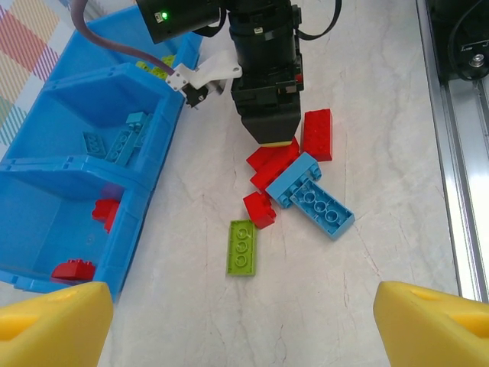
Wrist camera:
**Question:** Would an arrow drawn from the gripper pointing away from the light blue brick @ (304, 168) aim to the left or right?
**Answer:** left

**Question:** Working up from the photo's lower edge, would the green lego @ (241, 251) be met sooner than the light blue brick @ (304, 168)?
**Answer:** yes

